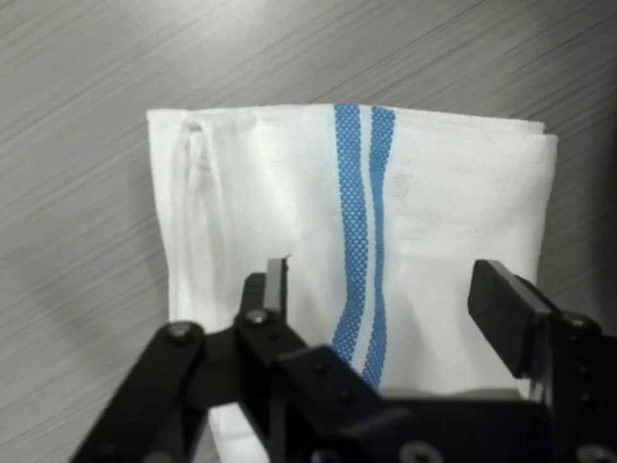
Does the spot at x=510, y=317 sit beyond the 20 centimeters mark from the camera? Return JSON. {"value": false}
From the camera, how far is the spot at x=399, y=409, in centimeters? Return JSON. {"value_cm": 8.6}
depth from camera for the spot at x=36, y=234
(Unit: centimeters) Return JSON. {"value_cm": 21.6}
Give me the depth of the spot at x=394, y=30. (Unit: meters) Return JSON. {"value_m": 0.202}
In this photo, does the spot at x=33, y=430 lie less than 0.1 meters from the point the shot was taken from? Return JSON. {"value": false}
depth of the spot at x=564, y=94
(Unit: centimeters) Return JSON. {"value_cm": 20.7}
